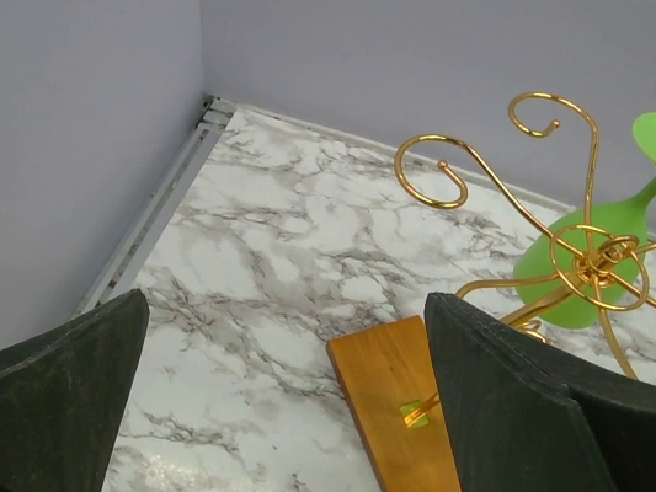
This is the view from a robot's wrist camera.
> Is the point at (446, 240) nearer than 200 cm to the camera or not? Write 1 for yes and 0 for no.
1
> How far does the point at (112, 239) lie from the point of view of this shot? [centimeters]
60.4 cm.
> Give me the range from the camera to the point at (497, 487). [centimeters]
9.7 cm.
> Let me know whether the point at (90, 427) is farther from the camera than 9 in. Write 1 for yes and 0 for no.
0
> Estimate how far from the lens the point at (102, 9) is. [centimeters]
44.9 cm.
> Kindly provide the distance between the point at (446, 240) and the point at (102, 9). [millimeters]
500 mm.
